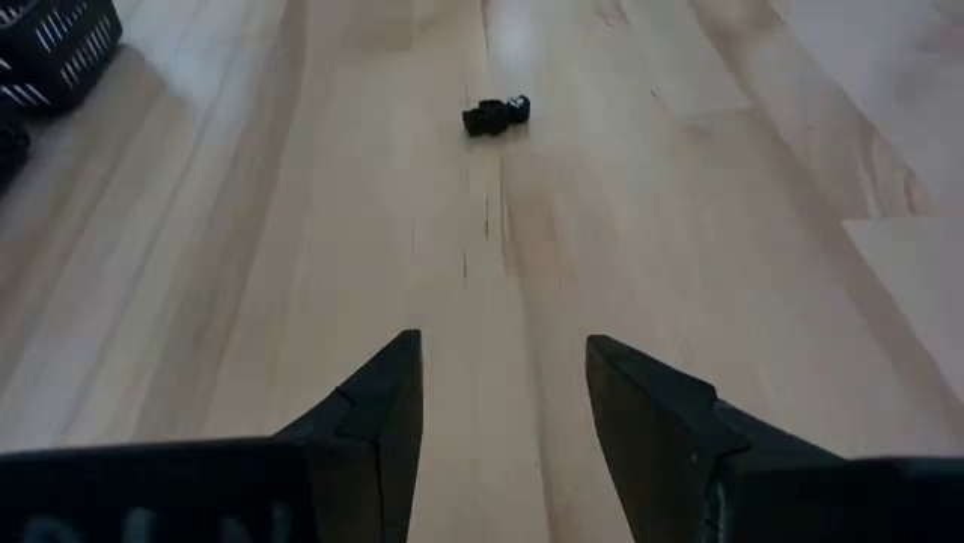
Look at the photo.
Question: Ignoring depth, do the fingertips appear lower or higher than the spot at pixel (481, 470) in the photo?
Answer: higher

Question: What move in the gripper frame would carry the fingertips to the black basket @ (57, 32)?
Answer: left 0.250 meters, up 0.091 meters, forward 0.204 meters

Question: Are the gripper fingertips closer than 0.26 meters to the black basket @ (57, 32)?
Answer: no

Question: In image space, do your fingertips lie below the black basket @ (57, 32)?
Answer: yes

